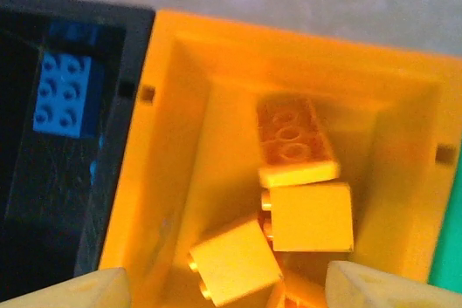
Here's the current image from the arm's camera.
> Tell me the along-axis distance from the gripper's tips to the orange bin at x=175, y=156. (Unit: inches)
about 3.3 in
> Can you confirm the orange bin at x=175, y=156 lies to the right of the end effector?
no
